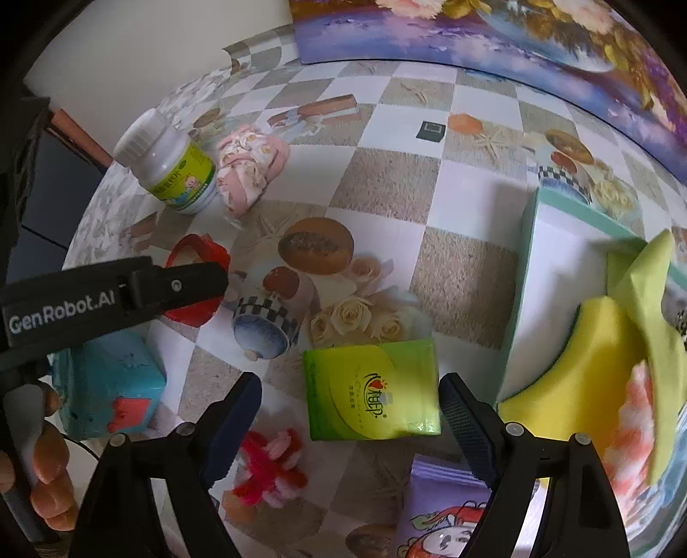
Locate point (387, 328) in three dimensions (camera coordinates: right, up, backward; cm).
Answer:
(2.1, -1.4, -14.1)

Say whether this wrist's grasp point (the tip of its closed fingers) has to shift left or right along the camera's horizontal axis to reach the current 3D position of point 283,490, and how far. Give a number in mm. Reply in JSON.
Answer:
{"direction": "left", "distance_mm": 36}

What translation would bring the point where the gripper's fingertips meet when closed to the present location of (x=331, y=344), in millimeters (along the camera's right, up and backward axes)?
(-10, 13, -17)

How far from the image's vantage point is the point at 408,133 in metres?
0.172

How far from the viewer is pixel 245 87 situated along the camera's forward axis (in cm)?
26.3

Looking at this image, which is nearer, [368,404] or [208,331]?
[368,404]

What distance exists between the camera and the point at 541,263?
0.411 ft

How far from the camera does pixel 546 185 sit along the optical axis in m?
0.137

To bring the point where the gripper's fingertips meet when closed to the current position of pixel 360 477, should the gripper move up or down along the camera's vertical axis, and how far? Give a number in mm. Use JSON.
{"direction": "down", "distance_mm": 61}

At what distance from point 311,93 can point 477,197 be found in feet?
0.687

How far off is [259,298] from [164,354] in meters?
0.103

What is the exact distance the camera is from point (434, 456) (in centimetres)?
11.8

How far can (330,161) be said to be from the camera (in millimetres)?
180

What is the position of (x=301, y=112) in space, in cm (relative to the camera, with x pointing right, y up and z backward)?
(-4.6, 18.7, -20.8)

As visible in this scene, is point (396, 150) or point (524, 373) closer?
point (524, 373)

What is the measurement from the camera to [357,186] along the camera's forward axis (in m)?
0.168

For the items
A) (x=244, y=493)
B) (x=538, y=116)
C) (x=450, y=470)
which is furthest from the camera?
(x=538, y=116)

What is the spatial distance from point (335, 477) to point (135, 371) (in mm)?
154

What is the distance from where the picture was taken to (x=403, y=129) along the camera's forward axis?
174 mm

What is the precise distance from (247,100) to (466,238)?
12.38 inches

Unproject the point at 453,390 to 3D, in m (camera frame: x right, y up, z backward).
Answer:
(0.042, -0.035, -0.095)

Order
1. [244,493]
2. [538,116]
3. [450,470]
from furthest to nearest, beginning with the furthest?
[538,116] > [244,493] > [450,470]

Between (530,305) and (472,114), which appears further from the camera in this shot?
(472,114)

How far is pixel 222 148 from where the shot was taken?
19.3 cm

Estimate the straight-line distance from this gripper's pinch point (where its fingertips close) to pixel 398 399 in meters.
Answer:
0.031

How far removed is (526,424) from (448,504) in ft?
0.153

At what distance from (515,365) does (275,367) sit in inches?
5.38
